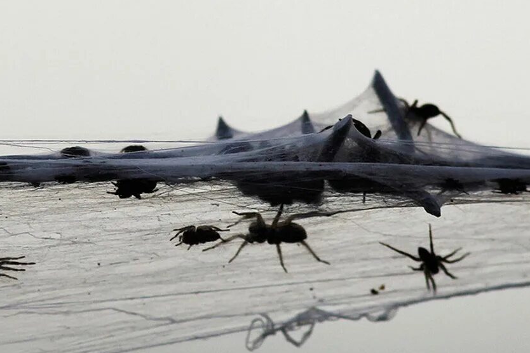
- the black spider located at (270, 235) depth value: 0.161 metres
